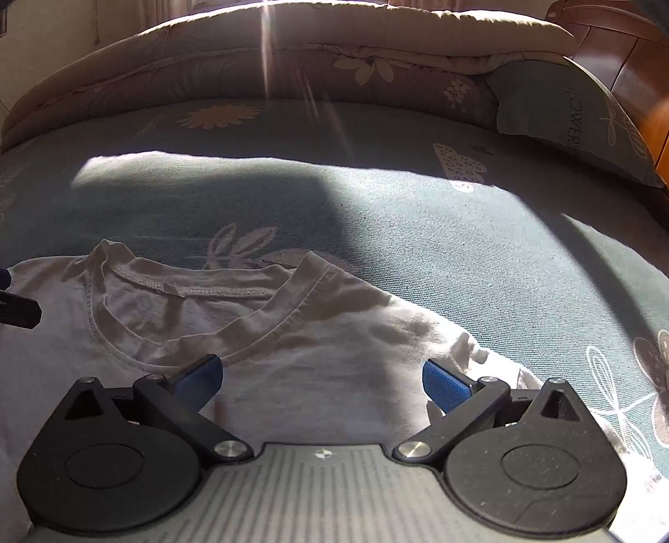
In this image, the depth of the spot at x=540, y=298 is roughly 20.2 cm.
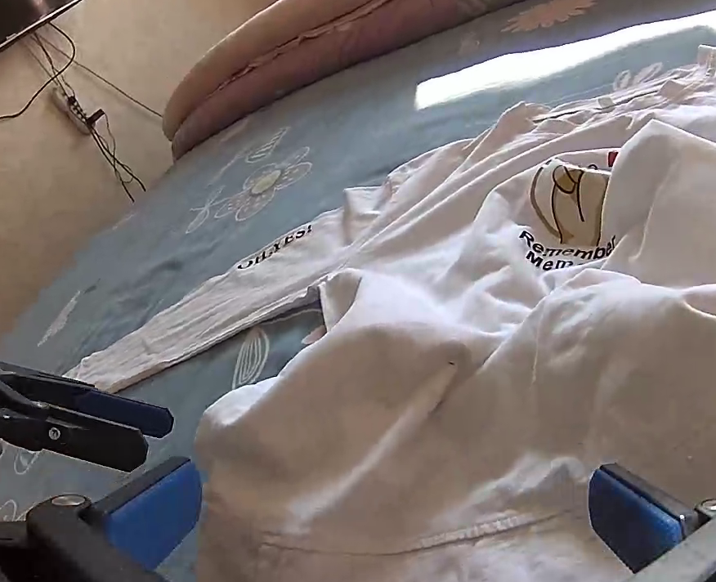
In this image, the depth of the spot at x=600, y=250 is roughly 34.7 cm.
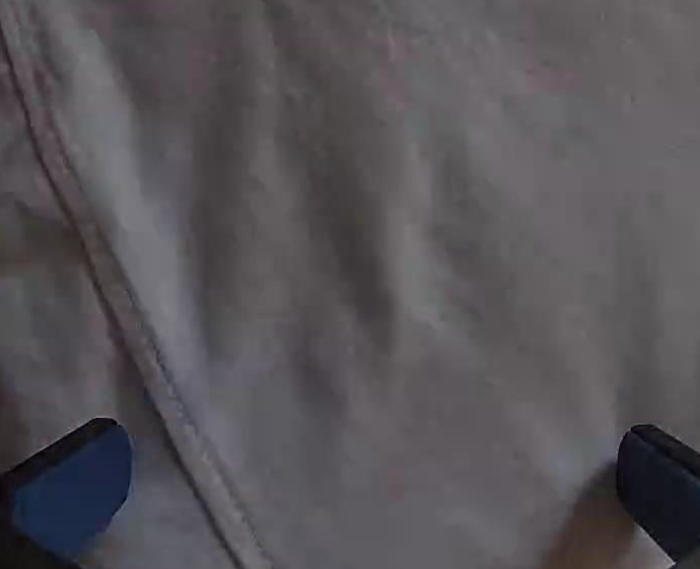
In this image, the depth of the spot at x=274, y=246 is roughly 17.5 cm.
